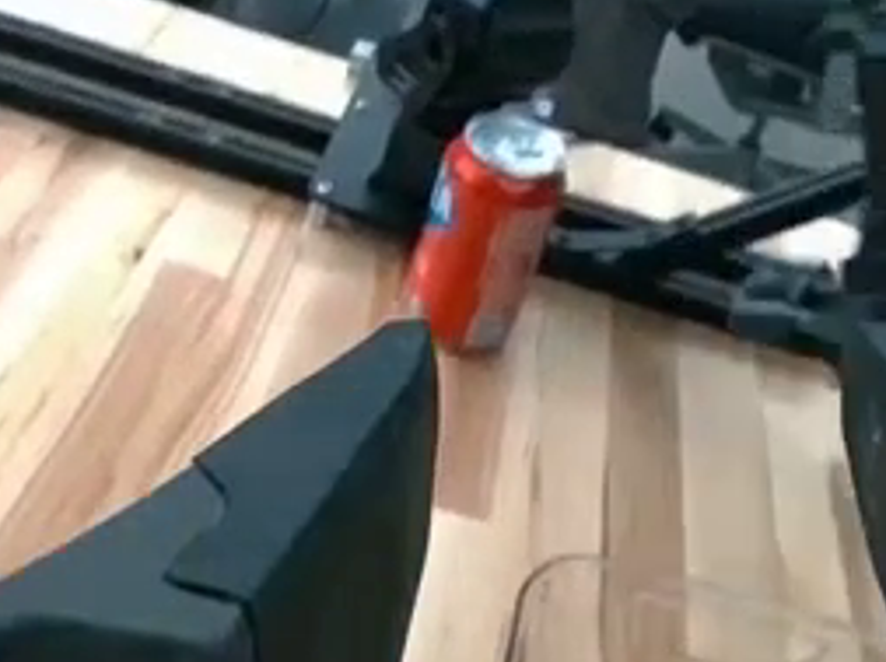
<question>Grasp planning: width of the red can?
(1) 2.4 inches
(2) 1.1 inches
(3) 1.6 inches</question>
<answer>1</answer>
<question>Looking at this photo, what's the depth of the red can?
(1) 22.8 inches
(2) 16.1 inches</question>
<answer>1</answer>
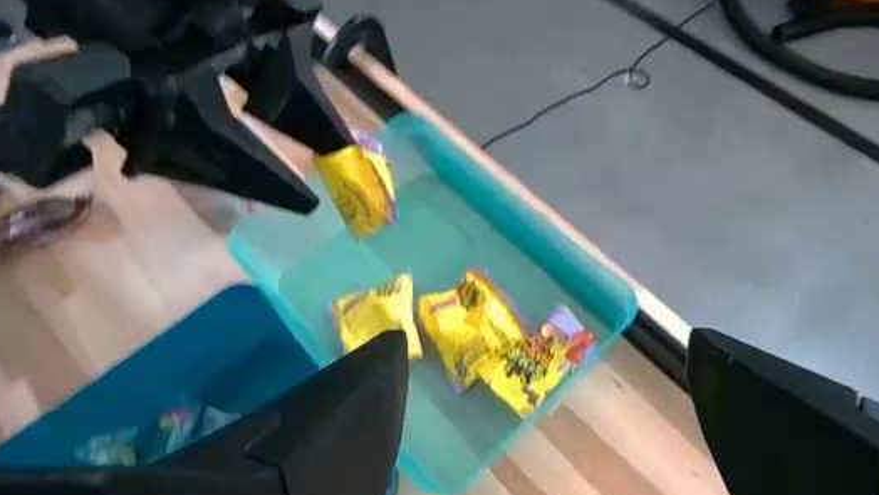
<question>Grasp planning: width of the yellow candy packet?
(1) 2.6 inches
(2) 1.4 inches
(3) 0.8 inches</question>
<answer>2</answer>
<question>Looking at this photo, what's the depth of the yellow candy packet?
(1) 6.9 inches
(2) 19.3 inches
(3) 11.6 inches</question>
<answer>3</answer>
